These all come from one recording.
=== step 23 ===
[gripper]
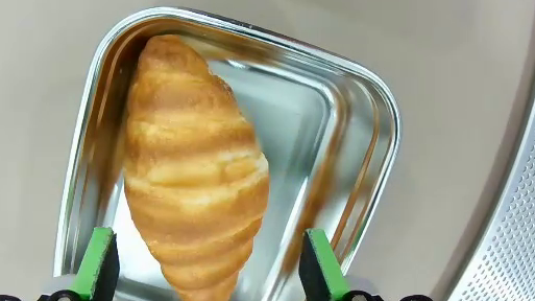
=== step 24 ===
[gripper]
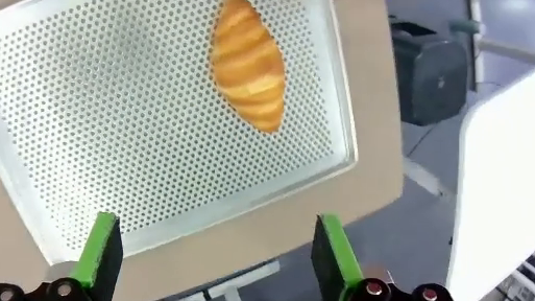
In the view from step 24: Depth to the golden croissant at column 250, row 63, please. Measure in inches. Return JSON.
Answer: {"answer_in": 14.0}
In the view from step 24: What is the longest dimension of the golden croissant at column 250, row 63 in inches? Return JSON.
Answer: {"answer_in": 4.9}
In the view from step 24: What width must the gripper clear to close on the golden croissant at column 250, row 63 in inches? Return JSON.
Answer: {"answer_in": 2.9}
